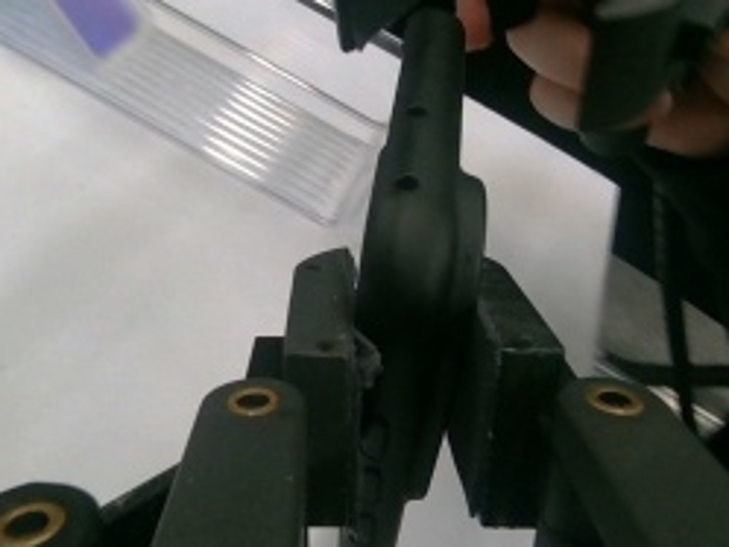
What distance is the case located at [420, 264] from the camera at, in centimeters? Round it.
About 8 centimeters
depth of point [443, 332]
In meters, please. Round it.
About 0.09 meters
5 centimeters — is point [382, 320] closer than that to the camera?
No
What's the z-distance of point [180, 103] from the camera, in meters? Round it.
About 0.38 meters
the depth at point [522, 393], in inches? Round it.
About 3 inches
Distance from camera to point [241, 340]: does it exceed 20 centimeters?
Yes
